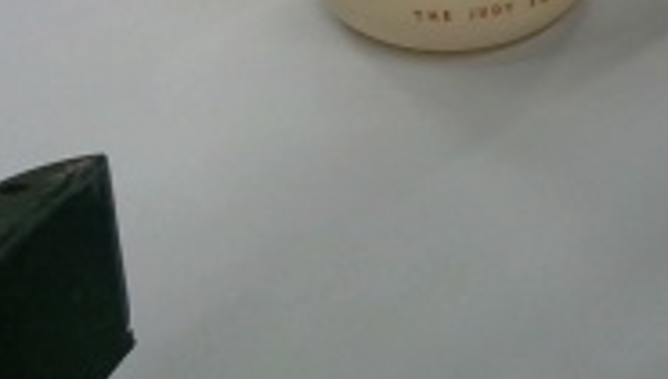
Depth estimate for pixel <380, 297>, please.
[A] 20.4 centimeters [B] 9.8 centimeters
A
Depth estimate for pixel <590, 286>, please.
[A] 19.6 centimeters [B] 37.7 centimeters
A
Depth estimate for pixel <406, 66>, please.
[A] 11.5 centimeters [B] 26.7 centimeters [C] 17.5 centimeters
B
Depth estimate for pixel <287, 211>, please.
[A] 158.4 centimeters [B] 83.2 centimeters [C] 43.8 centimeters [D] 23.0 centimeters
D
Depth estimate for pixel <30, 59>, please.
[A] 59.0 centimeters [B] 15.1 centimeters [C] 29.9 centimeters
C
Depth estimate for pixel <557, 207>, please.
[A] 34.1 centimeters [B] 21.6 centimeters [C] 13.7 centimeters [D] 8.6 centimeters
B
